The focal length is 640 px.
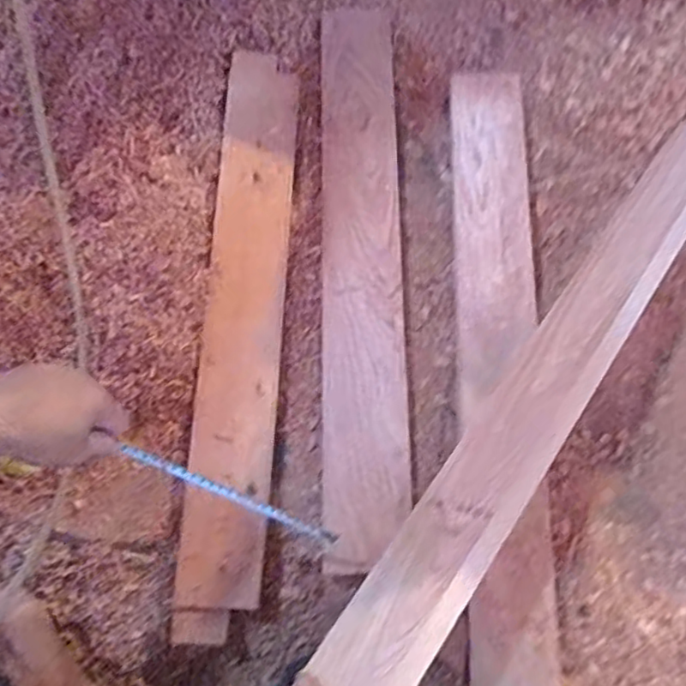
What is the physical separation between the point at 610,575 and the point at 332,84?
0.746 meters

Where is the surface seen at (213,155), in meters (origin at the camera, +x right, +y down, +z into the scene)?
(-0.179, -0.258, 0.876)

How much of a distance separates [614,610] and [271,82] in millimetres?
830

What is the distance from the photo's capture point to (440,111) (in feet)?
3.100

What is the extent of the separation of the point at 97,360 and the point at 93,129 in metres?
0.321

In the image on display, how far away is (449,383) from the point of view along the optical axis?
828mm

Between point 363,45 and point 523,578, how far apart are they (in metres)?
0.737

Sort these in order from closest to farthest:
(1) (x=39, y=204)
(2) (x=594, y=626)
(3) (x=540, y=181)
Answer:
(2) (x=594, y=626) < (1) (x=39, y=204) < (3) (x=540, y=181)

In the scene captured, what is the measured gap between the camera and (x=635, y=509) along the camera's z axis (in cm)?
77.9

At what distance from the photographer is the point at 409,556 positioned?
606 mm

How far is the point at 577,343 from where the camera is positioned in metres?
0.691

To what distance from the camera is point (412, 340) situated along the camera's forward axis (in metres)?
0.845

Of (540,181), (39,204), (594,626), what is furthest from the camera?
(540,181)

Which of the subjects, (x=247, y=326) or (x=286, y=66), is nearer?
(x=247, y=326)

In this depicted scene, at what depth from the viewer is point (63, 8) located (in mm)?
960

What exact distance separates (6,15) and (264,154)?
17.11 inches

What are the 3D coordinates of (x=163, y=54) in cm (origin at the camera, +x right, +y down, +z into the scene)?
(-25.5, -41.0, 90.4)

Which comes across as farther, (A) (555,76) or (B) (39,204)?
(A) (555,76)

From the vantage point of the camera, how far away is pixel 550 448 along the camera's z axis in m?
0.616

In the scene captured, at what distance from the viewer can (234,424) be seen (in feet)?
2.548

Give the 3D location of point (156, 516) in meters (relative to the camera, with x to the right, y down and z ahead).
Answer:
(-0.227, 0.212, 0.775)

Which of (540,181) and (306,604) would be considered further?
(540,181)

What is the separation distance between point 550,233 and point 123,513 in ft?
2.185
